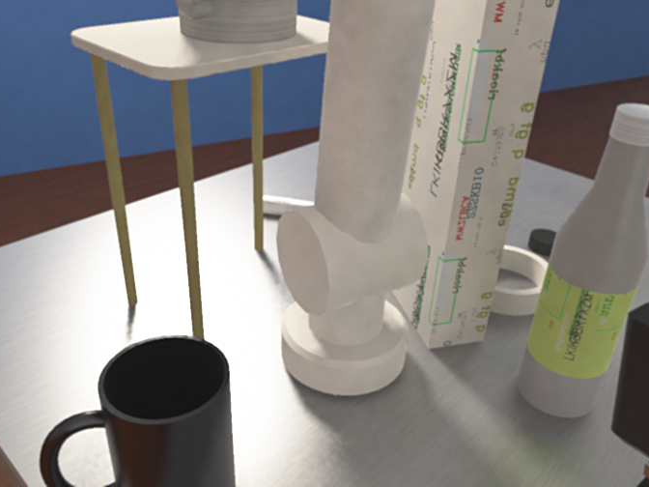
Question: The cap near 542,241 — depth (meters)?
Answer: Estimated at 0.672m.

Question: Give me the depth of the surface at 648,332. Give it in meters.
Answer: Close to 0.213m.

Question: How far is the surface at 264,147 from me, looking through this camera (meters)?
Answer: It's 2.826m away.

Question: nearer the camera? the surface at 434,338 or the bottle near 593,272
Answer: I'd say the bottle near 593,272.

Question: How much distance lies between the cap near 542,241 and the bottle near 593,272, point to point (meters)?
Answer: Roughly 0.276m in a straight line.

Question: Please verify whether the lens is less than 0.9m from the surface at 437,439.
Answer: Yes.

Question: The surface at 622,266 or the surface at 528,272: which one is nearer the camera?
Answer: Should be the surface at 622,266.

Question: How far off is the surface at 39,109 from whoever took this picture (meters)?
Answer: It's roughly 2.400m from the lens.

